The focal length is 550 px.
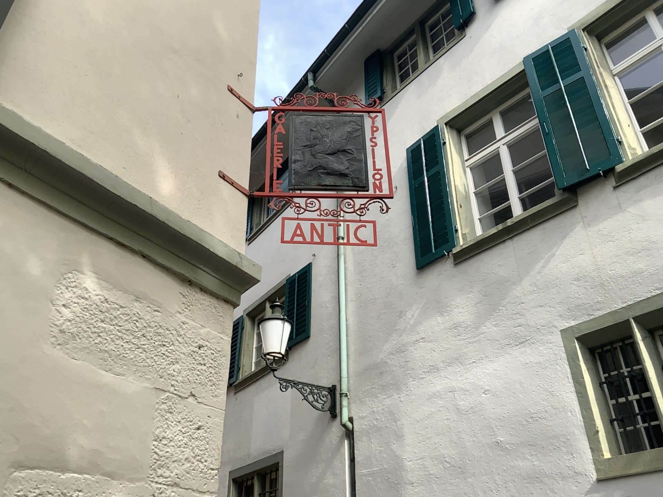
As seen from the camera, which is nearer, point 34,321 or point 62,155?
point 34,321

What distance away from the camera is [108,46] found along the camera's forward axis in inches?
86.3

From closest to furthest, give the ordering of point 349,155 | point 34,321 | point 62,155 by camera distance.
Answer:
1. point 34,321
2. point 62,155
3. point 349,155

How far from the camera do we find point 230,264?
2.31 m

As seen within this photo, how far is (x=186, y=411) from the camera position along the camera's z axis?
6.39 feet

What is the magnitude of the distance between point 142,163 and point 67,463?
1.11m

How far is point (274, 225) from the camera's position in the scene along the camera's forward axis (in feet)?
8.47

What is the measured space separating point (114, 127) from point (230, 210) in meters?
0.63

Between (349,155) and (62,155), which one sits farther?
(349,155)

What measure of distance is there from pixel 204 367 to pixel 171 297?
0.29 m

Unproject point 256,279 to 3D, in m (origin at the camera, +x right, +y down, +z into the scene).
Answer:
(-0.30, 0.13, 2.40)

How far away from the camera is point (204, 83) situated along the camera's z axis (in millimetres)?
2682

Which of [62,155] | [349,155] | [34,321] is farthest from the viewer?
[349,155]

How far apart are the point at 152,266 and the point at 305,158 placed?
3.48ft

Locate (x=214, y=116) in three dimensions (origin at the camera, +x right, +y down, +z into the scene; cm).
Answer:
(-53, -64, 266)

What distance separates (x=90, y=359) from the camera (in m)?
1.70

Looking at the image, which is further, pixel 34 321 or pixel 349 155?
pixel 349 155

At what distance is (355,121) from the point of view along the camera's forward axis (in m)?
2.94

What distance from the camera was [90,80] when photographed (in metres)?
2.06

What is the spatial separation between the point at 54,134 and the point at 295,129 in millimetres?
1306

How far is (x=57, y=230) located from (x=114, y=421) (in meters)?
0.62

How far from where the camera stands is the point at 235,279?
7.67 feet

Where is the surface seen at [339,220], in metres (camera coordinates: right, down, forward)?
(0.06, -0.14, 2.61)
